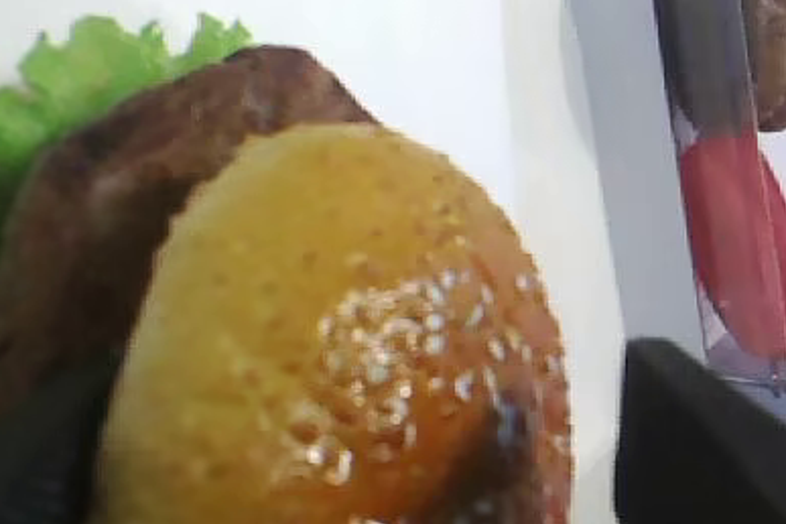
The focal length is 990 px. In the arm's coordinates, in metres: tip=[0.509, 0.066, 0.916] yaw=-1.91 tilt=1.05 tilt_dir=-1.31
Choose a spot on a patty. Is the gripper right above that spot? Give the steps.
Patty: pixel (106, 216)
Where the gripper would land: (378, 450)
Error right in the image ≈ -0.019 m
Error up in the image ≈ 0.029 m
Image right, in the arm's axes = (cos(yaw), sin(yaw)) = (cos(-1.91), sin(-1.91)) = (-0.333, -0.943)
Image up, in the arm's axes = (-sin(yaw), cos(yaw)) = (0.943, -0.333)
Move = error right × image right + error up × image up = -0.019 × (-0.333, -0.943) + 0.029 × (0.943, -0.333) = (0.034, 0.008) m
New position = tip + move = (0.509, 0.066) + (0.034, 0.008) = (0.543, 0.074) m
Distance to move = √(0.034² + 0.008²) = 0.035 m
Lined up (within 0.02 m)? 0.035 ≥ 0.02, so no
